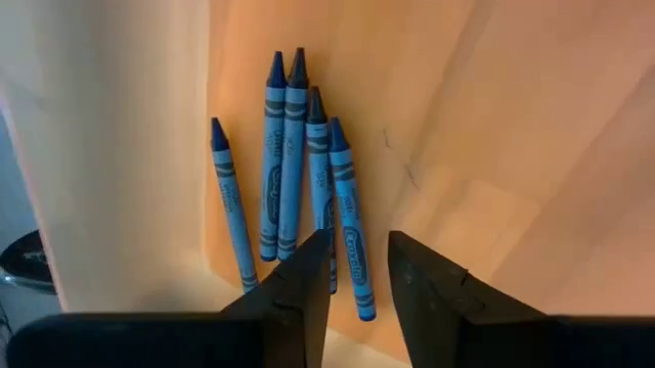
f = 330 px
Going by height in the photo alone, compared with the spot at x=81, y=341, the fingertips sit higher.
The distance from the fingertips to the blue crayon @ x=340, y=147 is 36 mm.
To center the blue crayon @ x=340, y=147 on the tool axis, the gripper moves 7 mm to the left and 28 mm up.
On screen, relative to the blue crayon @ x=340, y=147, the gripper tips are lower.
